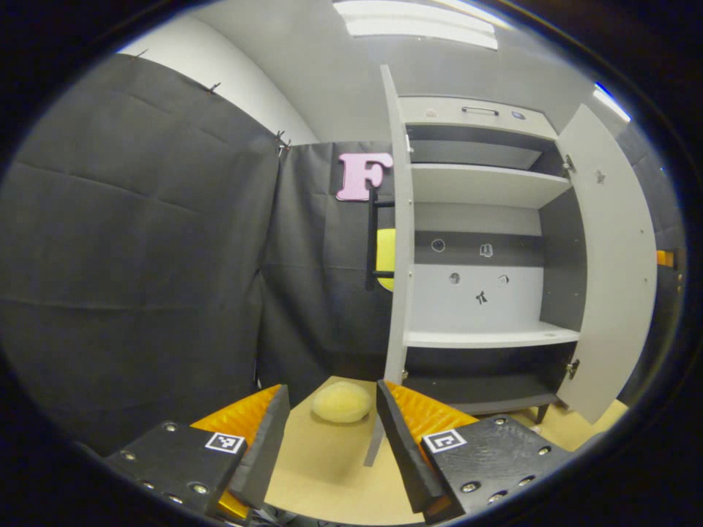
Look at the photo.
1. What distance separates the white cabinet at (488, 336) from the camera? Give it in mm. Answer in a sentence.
The camera is 508mm from the white cabinet at (488, 336).
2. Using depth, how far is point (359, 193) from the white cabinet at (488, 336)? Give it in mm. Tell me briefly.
About 912mm apart.
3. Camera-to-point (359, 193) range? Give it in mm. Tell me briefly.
1114mm, roughly.
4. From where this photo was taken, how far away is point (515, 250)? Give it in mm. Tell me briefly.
About 687mm.
